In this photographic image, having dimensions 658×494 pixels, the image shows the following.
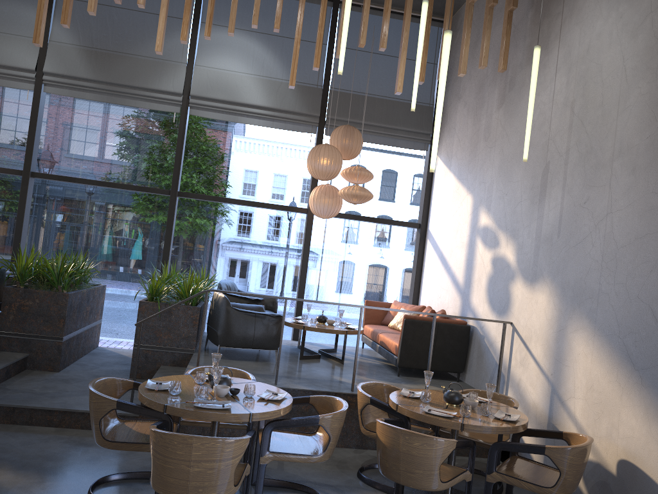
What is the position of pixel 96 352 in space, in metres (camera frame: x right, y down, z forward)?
(-3.19, 1.45, 7.80)

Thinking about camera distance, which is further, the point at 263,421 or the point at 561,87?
the point at 561,87

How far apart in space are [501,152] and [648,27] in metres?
2.41

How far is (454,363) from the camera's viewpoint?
681cm

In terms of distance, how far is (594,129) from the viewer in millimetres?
4895

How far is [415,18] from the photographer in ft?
29.8

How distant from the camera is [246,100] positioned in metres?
8.59

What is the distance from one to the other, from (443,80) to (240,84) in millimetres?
5220

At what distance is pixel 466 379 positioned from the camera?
6.86 metres

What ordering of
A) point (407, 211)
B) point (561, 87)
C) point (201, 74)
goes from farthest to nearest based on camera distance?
1. point (407, 211)
2. point (201, 74)
3. point (561, 87)

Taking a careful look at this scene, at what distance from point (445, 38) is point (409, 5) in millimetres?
2383

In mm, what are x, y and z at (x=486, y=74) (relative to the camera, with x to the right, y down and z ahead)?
(2048, -2240, 7398)

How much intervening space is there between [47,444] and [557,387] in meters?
4.35

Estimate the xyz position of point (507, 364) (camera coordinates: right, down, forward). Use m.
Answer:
(1.85, 1.21, 5.90)

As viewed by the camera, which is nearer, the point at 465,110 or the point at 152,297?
the point at 152,297

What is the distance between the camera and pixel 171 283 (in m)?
7.38

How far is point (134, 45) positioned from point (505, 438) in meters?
7.27

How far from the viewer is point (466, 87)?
808cm

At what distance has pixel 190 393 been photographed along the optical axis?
3992 mm

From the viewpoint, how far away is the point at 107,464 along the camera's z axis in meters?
4.48

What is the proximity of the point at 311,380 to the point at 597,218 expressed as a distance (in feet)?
10.3

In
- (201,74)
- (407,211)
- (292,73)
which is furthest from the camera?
(407,211)

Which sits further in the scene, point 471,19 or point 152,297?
point 152,297
